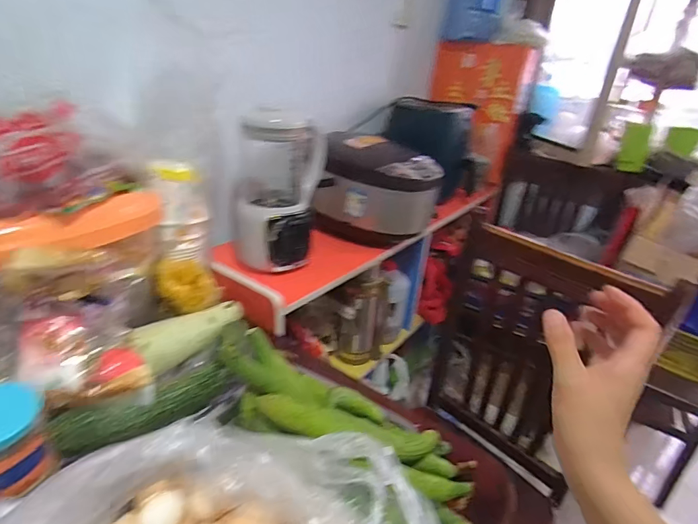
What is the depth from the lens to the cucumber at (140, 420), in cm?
54.6
